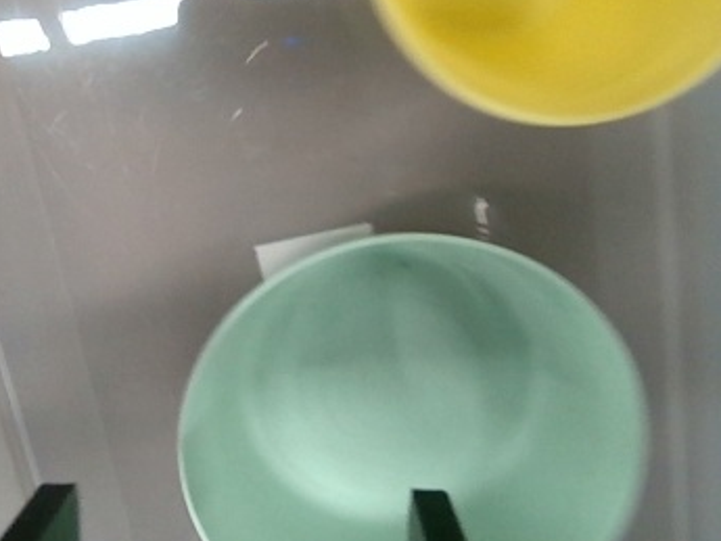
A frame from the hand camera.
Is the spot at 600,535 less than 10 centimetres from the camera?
no

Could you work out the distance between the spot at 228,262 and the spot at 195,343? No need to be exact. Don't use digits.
three centimetres

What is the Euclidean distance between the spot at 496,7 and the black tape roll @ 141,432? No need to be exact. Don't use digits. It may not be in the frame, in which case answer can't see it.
can't see it

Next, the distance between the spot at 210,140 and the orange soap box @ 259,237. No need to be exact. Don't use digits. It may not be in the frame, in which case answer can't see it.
can't see it

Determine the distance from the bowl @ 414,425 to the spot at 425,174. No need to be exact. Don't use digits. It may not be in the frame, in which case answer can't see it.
eight centimetres

